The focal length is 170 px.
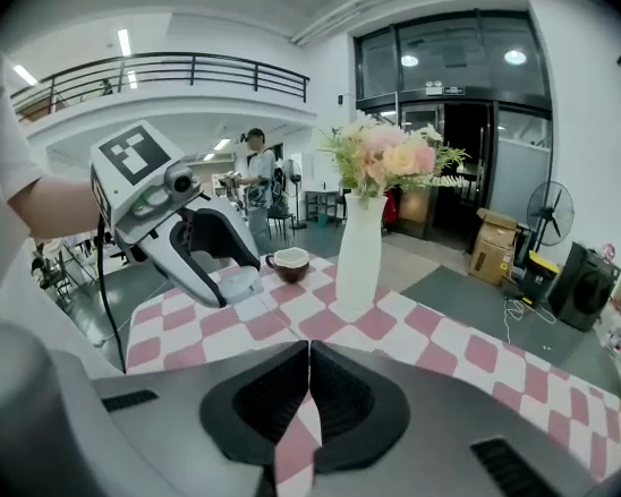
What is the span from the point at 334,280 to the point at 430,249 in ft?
8.97

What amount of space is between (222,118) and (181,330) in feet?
11.58

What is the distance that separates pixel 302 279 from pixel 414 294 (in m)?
1.51

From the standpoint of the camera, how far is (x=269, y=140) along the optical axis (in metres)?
4.27

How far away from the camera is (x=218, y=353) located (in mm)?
254

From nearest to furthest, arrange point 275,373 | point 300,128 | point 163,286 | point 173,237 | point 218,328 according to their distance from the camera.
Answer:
point 275,373 → point 173,237 → point 218,328 → point 163,286 → point 300,128

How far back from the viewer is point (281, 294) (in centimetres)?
41.2

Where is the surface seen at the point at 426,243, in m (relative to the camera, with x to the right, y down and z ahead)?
(2.012, -0.101, 2.669)

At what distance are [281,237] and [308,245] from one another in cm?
63.5

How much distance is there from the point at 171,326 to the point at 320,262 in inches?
17.72

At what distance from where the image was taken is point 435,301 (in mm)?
1379

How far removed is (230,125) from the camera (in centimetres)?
282.5

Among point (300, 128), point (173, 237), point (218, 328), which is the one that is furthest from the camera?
point (300, 128)

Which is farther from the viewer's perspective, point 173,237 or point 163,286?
point 163,286

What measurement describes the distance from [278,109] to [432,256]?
3756mm

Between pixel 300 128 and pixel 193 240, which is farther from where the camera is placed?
pixel 300 128

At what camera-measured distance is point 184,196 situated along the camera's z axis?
15.5 centimetres

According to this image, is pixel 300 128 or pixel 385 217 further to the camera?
pixel 300 128

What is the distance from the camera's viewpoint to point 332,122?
3109mm

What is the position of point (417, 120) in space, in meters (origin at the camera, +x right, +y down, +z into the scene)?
(1.797, -2.211, 2.302)

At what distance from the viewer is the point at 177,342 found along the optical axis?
0.872 feet

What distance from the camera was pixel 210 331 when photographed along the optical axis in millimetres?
301

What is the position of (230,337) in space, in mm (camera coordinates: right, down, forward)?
(-154, 169, 288)
